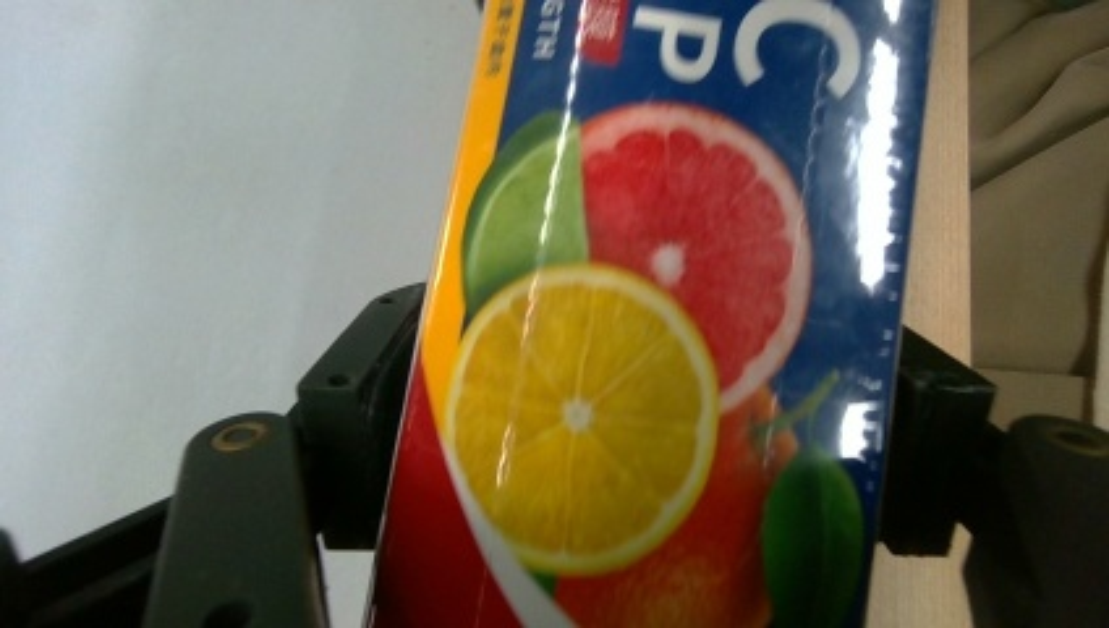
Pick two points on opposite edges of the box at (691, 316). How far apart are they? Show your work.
True size ≈ 5.4 cm
Endpoints: (431, 288), (896, 339)
Apparent size = sqrt((896 - 431)^2 + (339 - 288)^2) = 468 px
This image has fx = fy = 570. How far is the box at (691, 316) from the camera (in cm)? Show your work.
Depth = focal length * true size / apparent size = 570 * 5.4 / 468 = 6.6 cm
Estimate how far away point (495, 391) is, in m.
0.07
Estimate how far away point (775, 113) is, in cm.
6.7
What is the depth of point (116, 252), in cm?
15.8
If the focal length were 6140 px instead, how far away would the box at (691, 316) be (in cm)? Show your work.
Depth = focal length * true size / apparent size = 6140 * 5.4 / 468 = 70.8 cm
